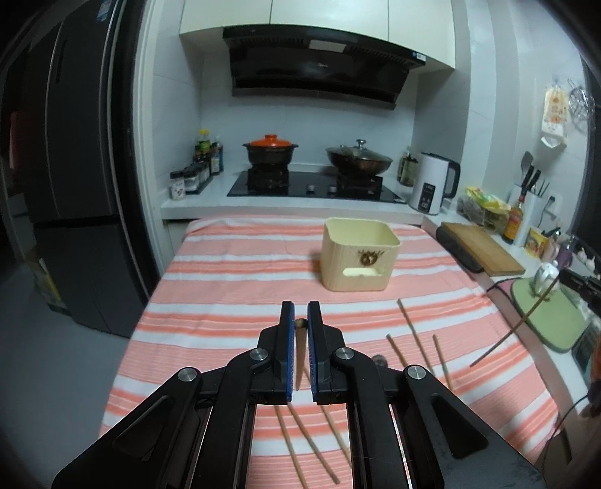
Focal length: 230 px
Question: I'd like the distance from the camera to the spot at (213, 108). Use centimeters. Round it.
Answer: 106 centimeters.

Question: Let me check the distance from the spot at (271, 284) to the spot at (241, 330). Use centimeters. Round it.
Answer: 14 centimeters.

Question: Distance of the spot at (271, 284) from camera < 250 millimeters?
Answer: No.

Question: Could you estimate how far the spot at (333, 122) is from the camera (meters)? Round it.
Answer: 1.17 meters.

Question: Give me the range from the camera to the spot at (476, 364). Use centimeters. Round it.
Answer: 33 centimeters.

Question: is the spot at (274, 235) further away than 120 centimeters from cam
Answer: No.

